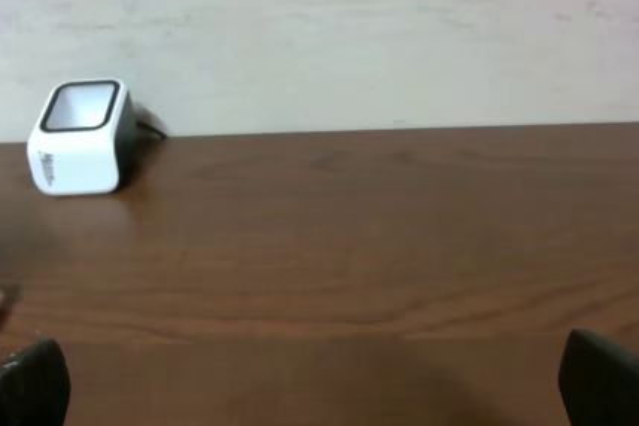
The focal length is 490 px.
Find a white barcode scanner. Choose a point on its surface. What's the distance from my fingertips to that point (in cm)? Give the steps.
Where the fingertips would meet: pixel (304, 382), depth: about 9.5 cm
White barcode scanner: pixel (82, 137), depth: about 47.3 cm
Forward = object depth - fingertip depth = 47.3 - 9.5 = 37.8 cm
Right of the fingertips: about -21.8 cm
Down from the fingertips: about -10.1 cm
Distance = sqrt(forward^2 + right^2 + down^2) = sqrt(37.8^2 + (-21.8)^2 + (-10.1)^2) = 44.8 cm
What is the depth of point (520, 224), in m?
0.419
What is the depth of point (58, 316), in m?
0.348
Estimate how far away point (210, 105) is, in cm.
60.2
